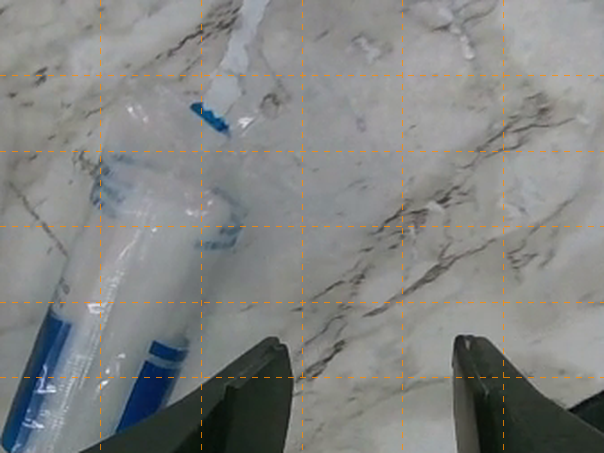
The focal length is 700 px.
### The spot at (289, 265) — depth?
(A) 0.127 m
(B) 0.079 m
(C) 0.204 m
(C)

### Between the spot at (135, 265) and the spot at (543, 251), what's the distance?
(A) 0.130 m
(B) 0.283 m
(A)

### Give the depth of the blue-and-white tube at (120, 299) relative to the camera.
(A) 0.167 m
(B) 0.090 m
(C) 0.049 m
(A)

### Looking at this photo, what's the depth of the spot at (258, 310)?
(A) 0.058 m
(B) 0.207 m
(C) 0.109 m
(B)

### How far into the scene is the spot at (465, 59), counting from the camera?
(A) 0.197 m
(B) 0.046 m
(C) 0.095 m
(A)

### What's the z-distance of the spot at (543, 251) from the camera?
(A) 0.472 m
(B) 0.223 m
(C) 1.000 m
(B)

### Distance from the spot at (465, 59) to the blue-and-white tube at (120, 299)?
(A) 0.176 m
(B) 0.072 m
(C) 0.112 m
(C)

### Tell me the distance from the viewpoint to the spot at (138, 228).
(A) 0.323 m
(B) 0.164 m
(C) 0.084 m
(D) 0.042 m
(B)

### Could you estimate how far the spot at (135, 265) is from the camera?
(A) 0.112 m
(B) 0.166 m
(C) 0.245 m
(B)

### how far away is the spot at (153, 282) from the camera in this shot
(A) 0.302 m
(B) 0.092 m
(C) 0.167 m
(C)

